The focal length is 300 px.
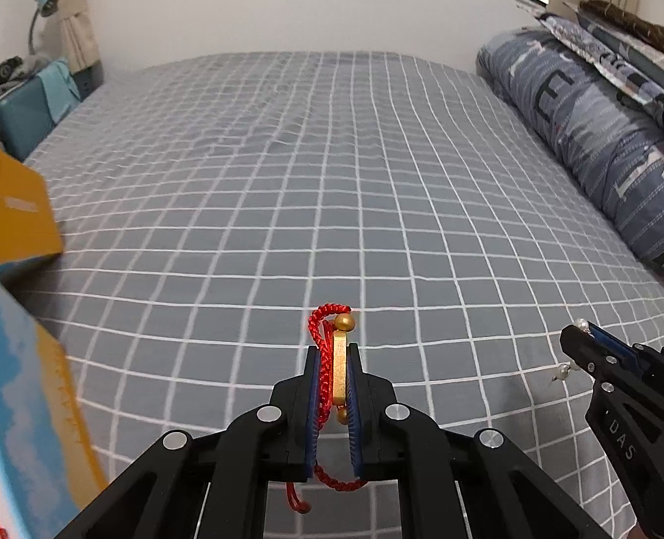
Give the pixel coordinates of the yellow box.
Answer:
(13, 212)

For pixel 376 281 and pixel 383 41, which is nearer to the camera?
pixel 376 281

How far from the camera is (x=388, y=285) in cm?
28.6

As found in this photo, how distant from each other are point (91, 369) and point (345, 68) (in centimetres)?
90.2

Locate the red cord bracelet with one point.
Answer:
(339, 370)

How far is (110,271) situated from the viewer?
27.6 centimetres

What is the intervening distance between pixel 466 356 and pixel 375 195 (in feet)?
0.793

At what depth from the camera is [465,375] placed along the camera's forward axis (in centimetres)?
22.4

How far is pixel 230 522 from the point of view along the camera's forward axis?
0.037m

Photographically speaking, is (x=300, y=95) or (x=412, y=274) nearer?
(x=412, y=274)

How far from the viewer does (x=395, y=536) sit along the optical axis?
0.141 m

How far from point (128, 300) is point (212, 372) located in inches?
5.00

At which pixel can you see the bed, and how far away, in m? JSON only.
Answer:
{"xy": [333, 182], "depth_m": 0.407}

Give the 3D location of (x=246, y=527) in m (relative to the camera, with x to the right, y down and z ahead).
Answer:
(-0.015, 0.045, 0.037)

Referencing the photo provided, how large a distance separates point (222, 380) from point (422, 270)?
21.7 centimetres

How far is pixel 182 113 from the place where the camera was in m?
0.588

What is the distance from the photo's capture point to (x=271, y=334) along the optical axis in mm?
243

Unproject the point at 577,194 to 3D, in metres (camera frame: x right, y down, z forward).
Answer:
(0.537, -0.173, 0.488)

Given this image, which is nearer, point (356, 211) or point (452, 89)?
point (356, 211)

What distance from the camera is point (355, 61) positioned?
767 mm
